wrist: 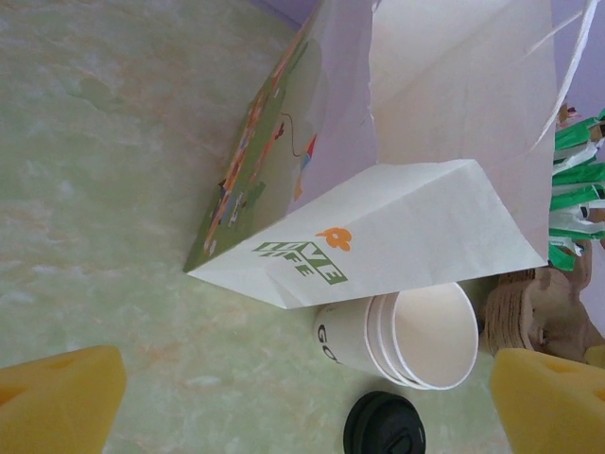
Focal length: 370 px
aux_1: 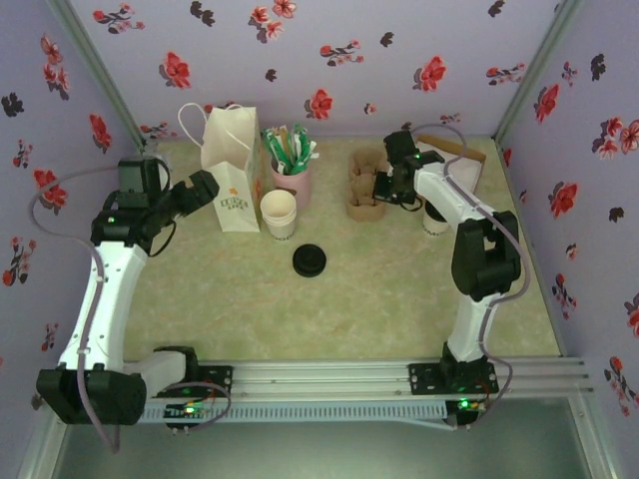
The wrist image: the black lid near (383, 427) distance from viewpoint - 0.355 m
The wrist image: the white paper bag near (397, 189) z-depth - 0.167 m
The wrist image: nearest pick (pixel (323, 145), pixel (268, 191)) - pixel (323, 145)
